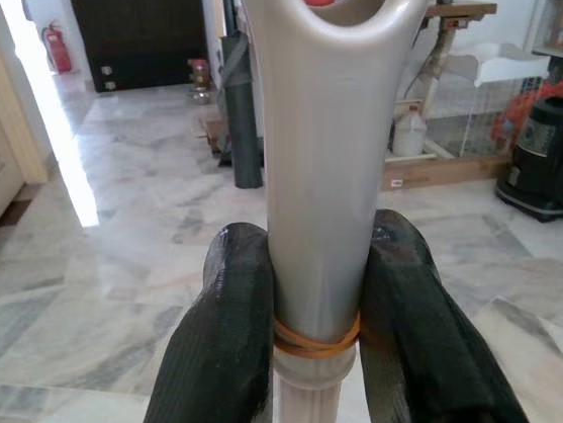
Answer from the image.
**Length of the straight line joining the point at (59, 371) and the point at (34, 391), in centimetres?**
6.5 centimetres

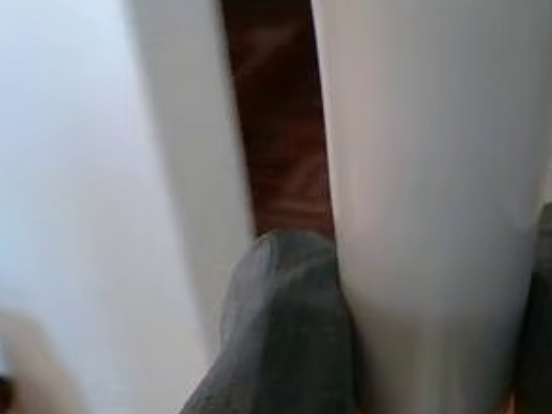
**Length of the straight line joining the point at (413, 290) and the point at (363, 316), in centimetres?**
0.7 centimetres

